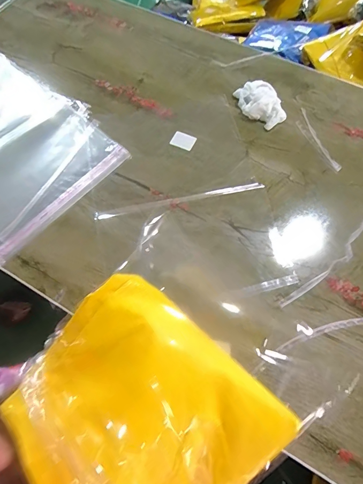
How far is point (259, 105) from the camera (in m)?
0.542
